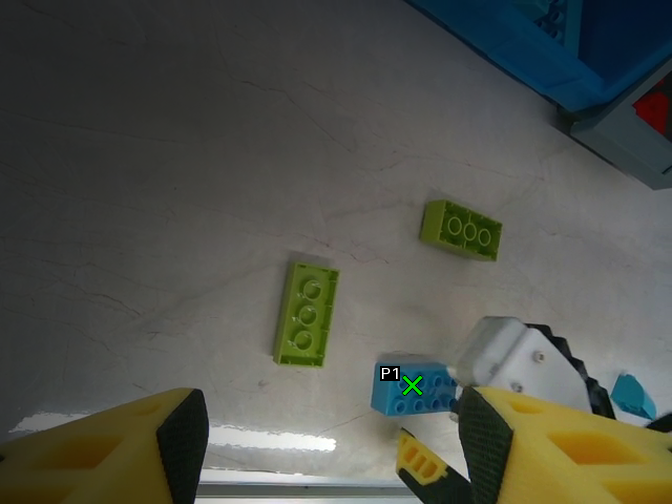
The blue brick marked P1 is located twenty-one centimetres from the end effector's fingertips.
